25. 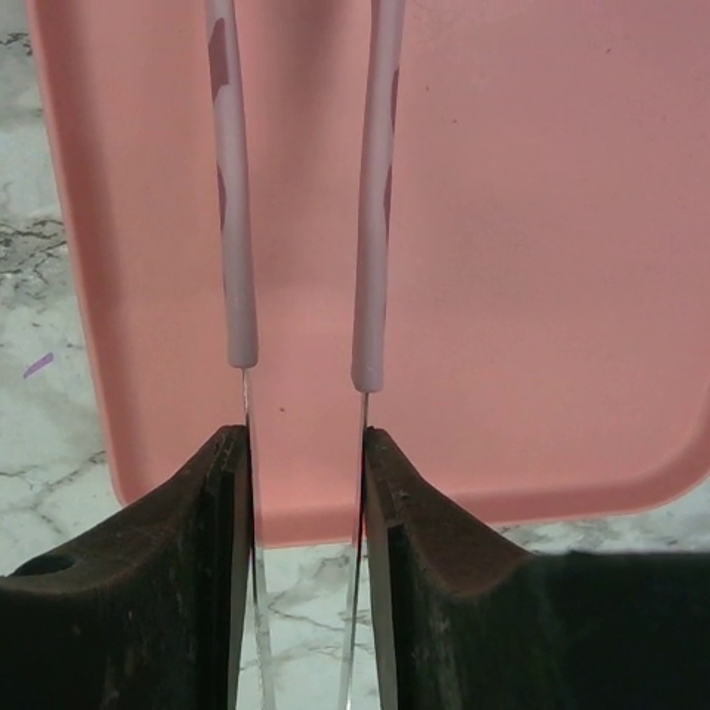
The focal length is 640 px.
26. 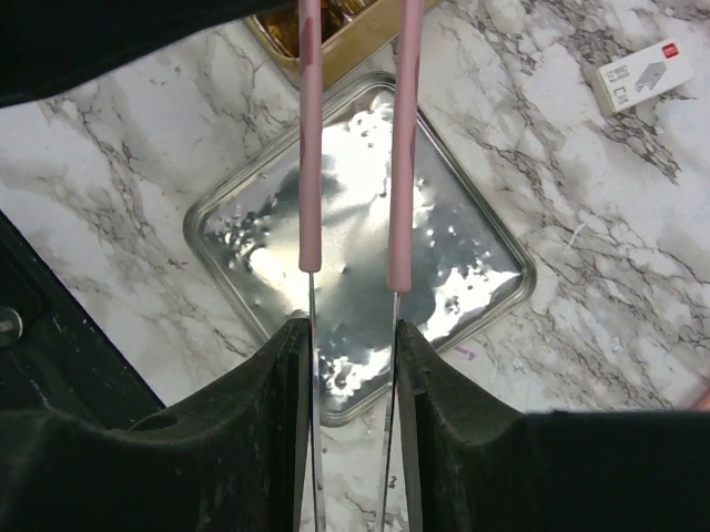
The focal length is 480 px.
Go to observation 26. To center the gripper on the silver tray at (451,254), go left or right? right
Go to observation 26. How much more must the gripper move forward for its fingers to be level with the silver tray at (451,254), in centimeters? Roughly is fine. about 14 cm
